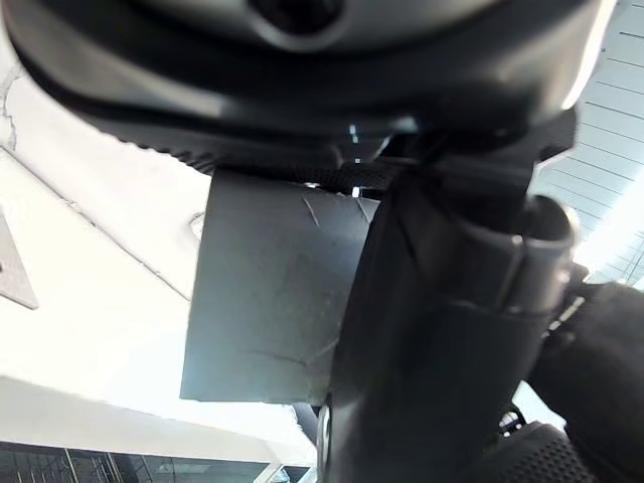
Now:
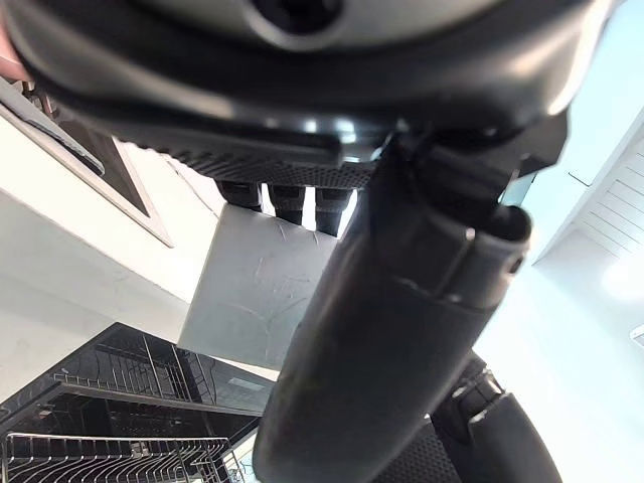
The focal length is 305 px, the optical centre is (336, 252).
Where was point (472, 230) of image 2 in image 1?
on the gripper
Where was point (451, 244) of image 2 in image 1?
on the gripper
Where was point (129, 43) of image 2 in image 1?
on the gripper
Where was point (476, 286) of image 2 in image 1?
on the gripper
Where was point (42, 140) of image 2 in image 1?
out of view
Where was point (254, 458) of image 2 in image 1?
out of view
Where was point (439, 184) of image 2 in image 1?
on the gripper
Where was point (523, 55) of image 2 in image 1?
on the gripper
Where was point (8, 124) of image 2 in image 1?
out of view
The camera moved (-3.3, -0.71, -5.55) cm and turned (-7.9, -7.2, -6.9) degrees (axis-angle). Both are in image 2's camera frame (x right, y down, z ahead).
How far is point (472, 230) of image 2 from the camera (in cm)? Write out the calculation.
Match in image 1: it moves with the camera, so can't triangulate
Depth by eye ~ 4.7 cm
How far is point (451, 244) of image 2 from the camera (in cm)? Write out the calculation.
Match in image 1: it moves with the camera, so can't triangulate
Depth by eye ~ 4.7 cm
